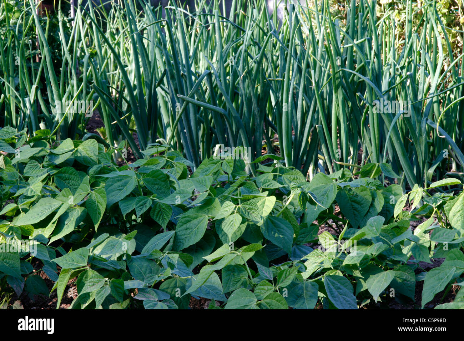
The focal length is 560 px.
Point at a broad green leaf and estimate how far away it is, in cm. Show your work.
Position in the image: (39, 211)
Endpoints: (15, 225), (58, 200)
Apparent size = sqrt((58 - 15)^2 + (225 - 200)^2) = 50 px
Physical size ≈ 9.5 cm
Depth = focal length * physical size / apparent size = 560 * 9.5 / 50 = 106.4 cm
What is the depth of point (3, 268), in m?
0.963
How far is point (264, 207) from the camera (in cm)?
103.4
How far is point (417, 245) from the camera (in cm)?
100.6
